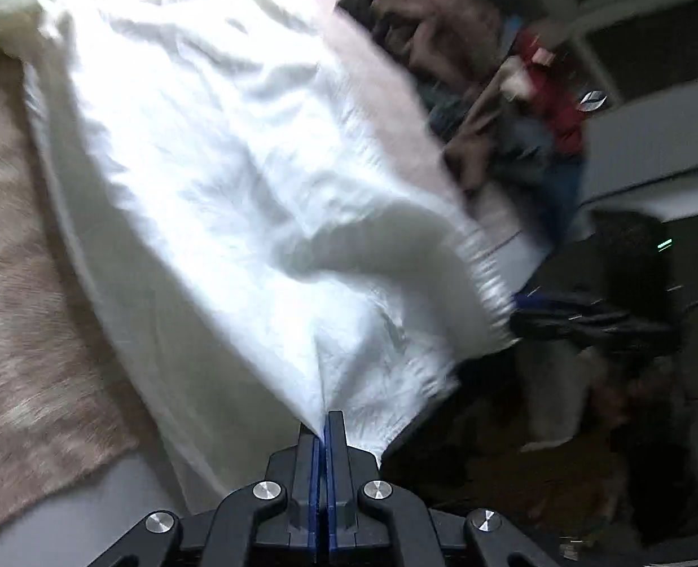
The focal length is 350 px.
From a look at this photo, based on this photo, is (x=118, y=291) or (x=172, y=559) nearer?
(x=172, y=559)

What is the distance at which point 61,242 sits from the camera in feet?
0.354

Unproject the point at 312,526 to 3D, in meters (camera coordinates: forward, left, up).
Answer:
(0.063, 0.007, -0.053)

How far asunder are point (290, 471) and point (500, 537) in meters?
0.057

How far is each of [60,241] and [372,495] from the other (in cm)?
14.9

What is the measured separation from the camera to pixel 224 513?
0.059 metres

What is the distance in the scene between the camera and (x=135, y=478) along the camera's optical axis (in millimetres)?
103

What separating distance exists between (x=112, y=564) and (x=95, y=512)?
0.080 m

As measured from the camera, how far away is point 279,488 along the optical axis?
7.0cm

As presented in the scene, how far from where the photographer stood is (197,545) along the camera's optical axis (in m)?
0.052

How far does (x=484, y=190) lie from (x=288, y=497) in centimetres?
39.6

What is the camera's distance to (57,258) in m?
0.105

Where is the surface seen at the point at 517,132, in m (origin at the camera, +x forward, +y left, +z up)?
(0.422, -0.241, 0.222)

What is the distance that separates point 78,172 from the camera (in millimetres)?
109

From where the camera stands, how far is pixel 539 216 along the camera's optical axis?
1.670 ft

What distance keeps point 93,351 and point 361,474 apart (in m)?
0.109

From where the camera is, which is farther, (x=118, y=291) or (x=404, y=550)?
(x=118, y=291)

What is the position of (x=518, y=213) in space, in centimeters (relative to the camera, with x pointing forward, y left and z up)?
(44.4, -23.9, 10.4)

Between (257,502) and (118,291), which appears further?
(118,291)

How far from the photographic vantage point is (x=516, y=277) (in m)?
0.382
